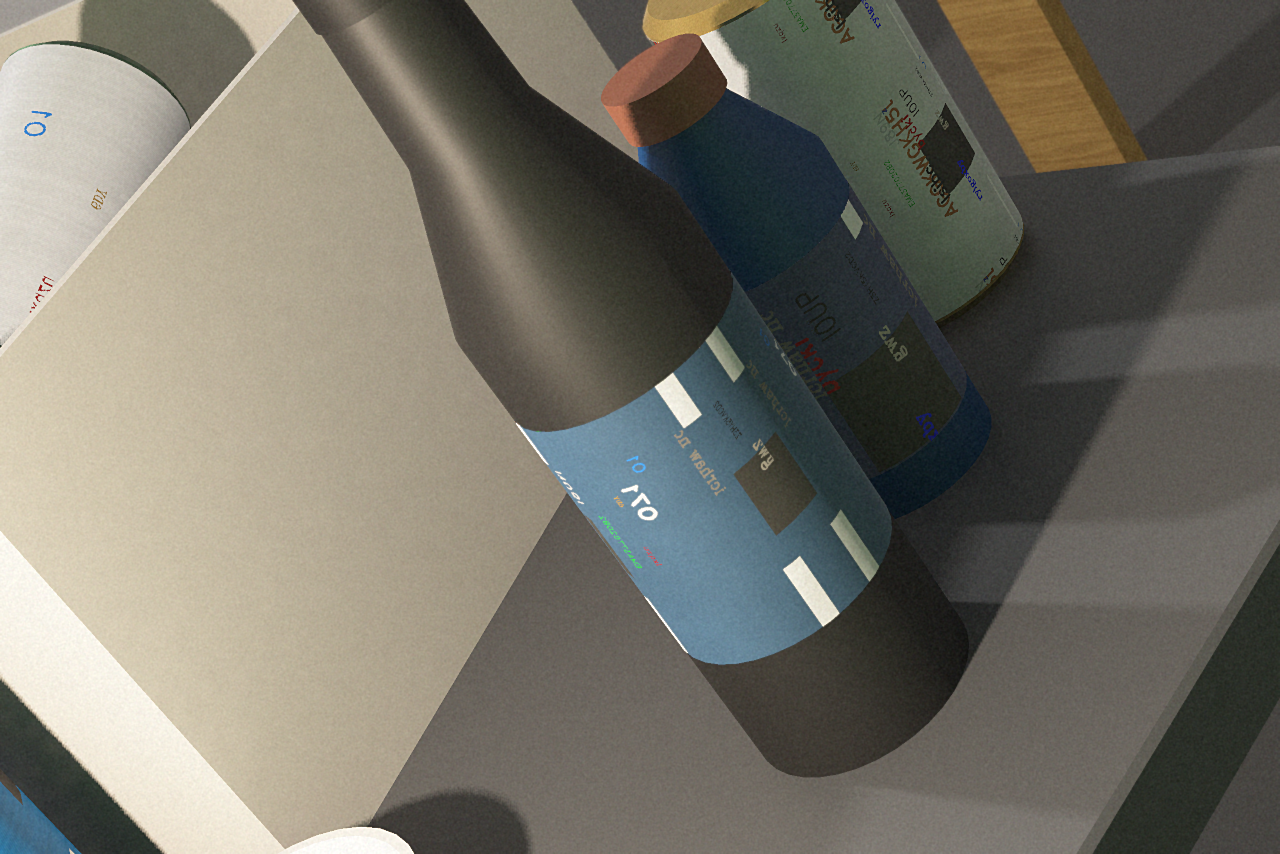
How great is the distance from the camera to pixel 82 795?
0.680 m

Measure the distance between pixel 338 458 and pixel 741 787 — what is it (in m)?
0.168

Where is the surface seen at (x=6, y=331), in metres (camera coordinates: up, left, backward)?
(0.029, 0.195, -0.742)

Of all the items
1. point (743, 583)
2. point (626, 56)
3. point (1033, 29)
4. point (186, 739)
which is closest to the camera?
point (743, 583)

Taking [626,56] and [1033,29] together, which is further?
[626,56]

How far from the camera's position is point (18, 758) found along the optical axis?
0.680m

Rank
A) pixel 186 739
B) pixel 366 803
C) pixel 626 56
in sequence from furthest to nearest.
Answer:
pixel 626 56 > pixel 366 803 > pixel 186 739

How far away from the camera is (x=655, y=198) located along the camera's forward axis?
0.527 meters

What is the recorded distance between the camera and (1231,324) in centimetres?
63.6

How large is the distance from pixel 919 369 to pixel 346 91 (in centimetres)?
20.1

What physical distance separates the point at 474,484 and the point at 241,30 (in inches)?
9.23

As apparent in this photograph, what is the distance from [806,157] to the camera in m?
0.616

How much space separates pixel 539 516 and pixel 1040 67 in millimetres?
1891

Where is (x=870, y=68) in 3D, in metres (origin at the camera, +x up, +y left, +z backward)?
(0.101, -0.065, -0.679)

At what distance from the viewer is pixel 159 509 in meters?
0.641

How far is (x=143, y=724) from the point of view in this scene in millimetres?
639

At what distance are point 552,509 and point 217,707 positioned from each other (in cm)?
15.3

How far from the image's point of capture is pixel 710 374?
1.738ft

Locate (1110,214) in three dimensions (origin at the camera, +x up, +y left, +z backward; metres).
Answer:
(0.063, -0.140, -0.715)

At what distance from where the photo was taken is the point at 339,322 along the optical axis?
70.4 cm

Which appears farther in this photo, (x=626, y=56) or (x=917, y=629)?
(x=626, y=56)

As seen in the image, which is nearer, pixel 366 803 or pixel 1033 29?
pixel 366 803

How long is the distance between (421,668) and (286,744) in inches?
2.27
